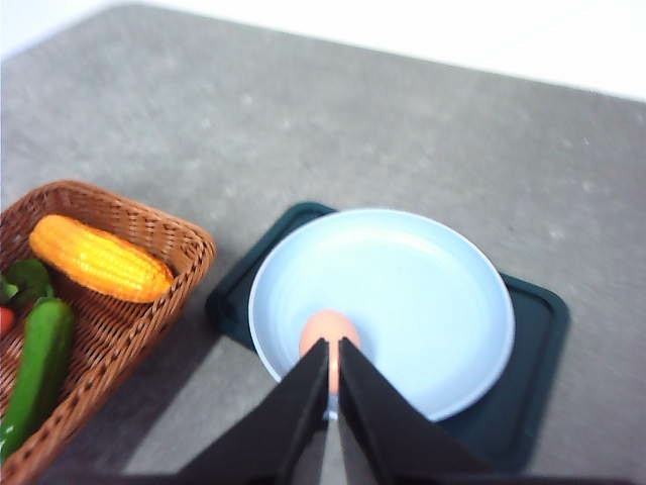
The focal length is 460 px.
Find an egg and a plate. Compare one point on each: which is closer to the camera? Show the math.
Egg: pixel (330, 325), depth ≈ 32.2 cm
Plate: pixel (425, 298), depth ≈ 37.7 cm
Comparison: 32.2 < 37.7
Closer: egg
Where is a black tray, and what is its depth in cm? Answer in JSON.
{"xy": [497, 428], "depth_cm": 30.8}
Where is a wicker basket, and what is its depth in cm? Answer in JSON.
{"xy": [106, 320], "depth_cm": 36.7}
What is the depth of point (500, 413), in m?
0.315
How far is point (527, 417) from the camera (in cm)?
31.1
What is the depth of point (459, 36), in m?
0.624
